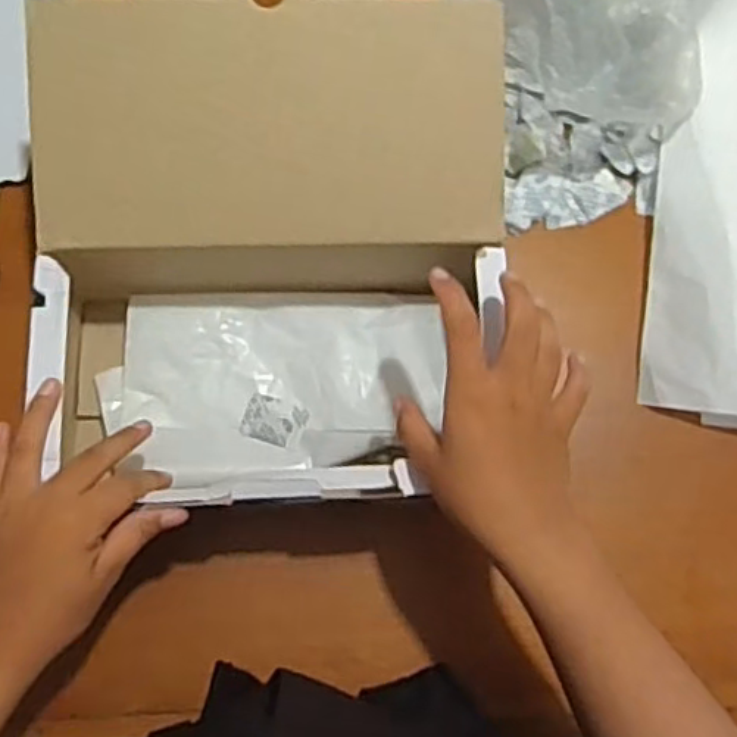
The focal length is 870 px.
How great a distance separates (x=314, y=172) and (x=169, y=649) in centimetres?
31.2

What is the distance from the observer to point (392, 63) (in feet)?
1.642

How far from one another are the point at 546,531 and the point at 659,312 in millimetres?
248

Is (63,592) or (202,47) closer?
(63,592)

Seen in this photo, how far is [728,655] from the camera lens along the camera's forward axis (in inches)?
22.65

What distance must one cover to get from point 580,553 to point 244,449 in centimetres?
24.1

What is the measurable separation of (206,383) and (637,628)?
0.309 meters

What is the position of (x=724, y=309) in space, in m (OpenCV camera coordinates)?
(0.246, -0.041, 0.598)

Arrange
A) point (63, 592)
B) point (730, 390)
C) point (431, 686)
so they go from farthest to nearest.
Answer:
point (730, 390) > point (431, 686) > point (63, 592)

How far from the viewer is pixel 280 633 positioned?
0.567 meters

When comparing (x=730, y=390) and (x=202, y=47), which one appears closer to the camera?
(x=202, y=47)

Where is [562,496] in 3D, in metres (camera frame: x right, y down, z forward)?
(0.101, 0.066, 0.453)

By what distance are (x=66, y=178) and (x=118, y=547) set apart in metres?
0.217

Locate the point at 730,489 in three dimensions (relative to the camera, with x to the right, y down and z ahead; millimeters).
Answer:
(249, 83, 601)

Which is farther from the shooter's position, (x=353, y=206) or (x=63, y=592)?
(x=353, y=206)

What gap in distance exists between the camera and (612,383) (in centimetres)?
60.9

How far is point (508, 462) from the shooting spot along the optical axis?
0.445 m

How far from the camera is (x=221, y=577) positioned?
22.44 inches

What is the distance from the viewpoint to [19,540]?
45.1 centimetres

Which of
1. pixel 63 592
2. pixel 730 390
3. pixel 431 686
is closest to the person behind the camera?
pixel 63 592

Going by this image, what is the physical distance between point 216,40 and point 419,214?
0.157 meters

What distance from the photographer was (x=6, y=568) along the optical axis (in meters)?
0.447

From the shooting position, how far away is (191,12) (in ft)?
1.628
